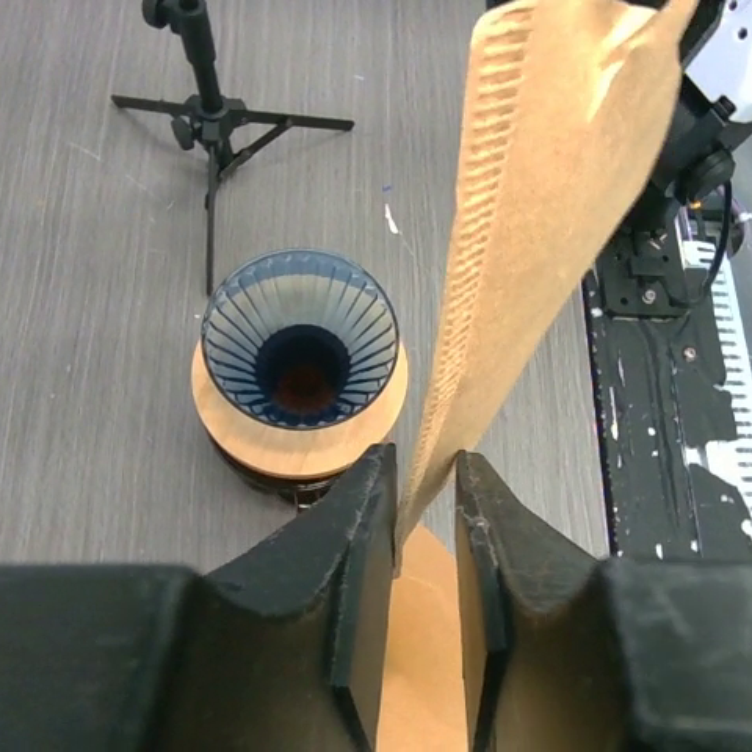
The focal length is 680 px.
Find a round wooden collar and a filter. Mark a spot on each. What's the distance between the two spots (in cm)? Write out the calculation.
Round wooden collar: pixel (298, 455), depth ≈ 36.3 cm
Filter: pixel (303, 340), depth ≈ 39.4 cm
Gap across the image ≈ 6.3 cm
Depth gap = 39.4 - 36.3 = 3.1 cm
Straight-line distance = √(gap across the image² + depth gap²) = √(6.3² + 3.1²) = 7.0 cm
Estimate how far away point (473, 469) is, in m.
0.12
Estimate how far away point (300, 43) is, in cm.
58.5
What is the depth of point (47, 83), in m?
0.53
